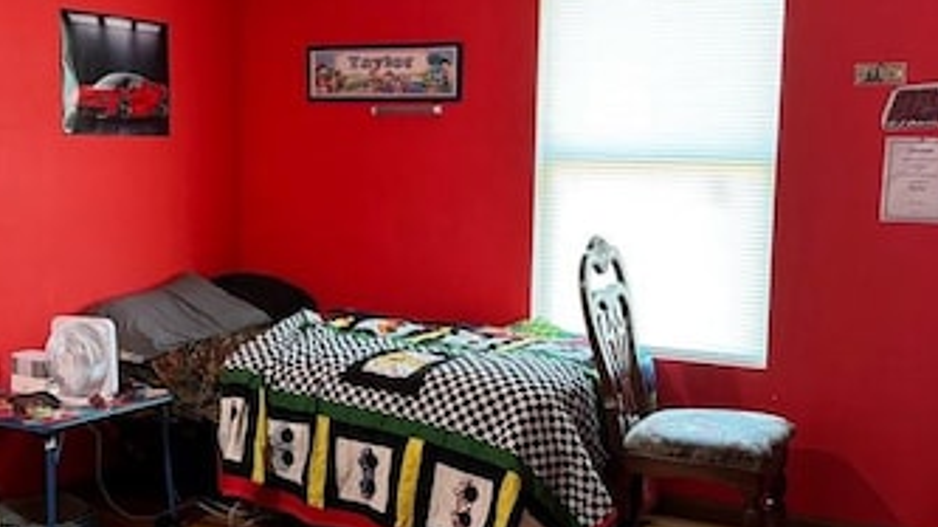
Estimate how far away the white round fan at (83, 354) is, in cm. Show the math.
Endpoints: (82, 315), (82, 405)
Actual size ≈ 31.1 cm
Size in the image = 405 - 315 = 90 px
Focal length ≈ 1260 px
Depth = focal length × actual size / size in the image = 1260 × 31.1 / 90 = 435.4 cm
